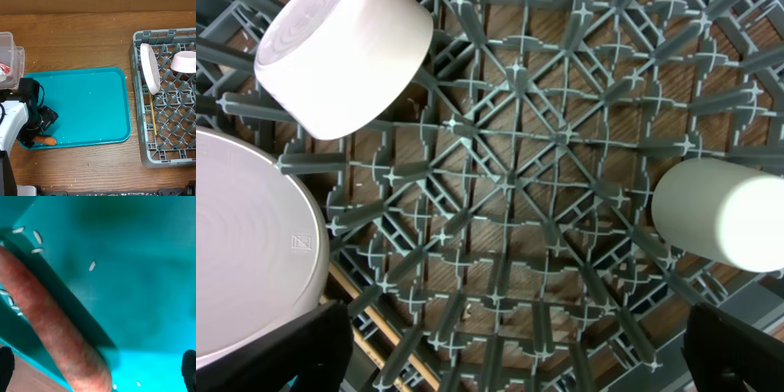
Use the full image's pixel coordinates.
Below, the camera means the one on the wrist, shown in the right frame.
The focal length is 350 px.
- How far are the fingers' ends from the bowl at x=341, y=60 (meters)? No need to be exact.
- approx. 0.18 meters
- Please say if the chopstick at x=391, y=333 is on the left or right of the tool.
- left
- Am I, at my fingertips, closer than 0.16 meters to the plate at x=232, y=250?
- no
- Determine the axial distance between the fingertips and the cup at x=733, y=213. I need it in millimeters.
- approx. 112 millimeters
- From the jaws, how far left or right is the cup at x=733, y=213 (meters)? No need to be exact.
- 0.13 meters right
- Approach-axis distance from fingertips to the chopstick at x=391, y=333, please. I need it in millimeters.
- approx. 157 millimeters
